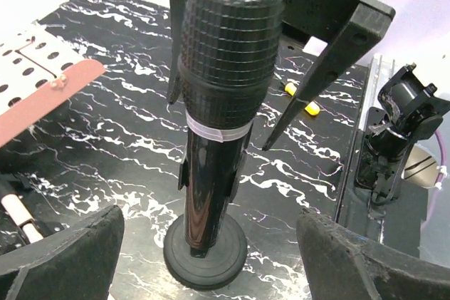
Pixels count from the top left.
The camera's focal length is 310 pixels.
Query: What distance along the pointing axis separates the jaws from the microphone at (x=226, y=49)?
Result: ~0.037 m.
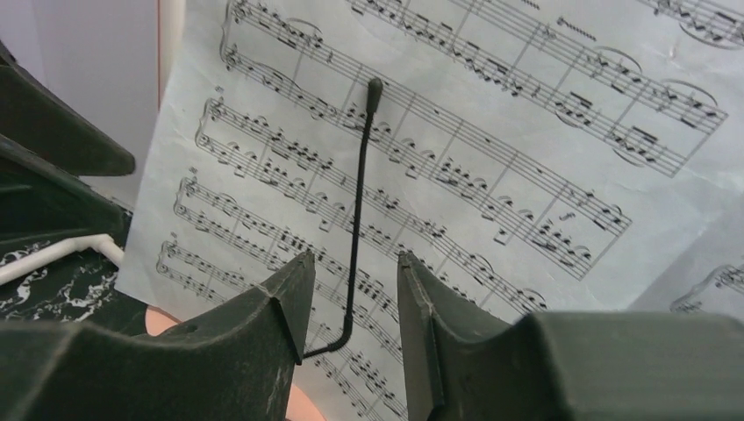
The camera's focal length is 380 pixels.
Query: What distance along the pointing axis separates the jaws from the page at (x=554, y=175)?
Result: ~0.023 m.
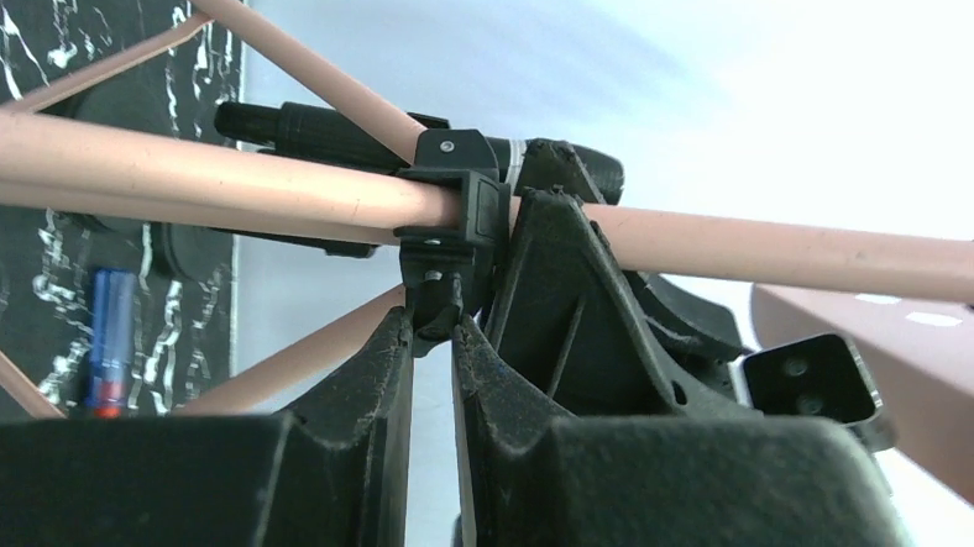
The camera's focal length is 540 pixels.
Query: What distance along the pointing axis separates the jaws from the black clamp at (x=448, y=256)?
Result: ~0.007 m.
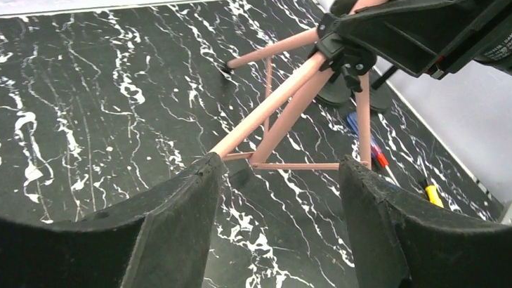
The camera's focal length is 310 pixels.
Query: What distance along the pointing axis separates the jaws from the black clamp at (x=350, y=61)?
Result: ~0.114 m.
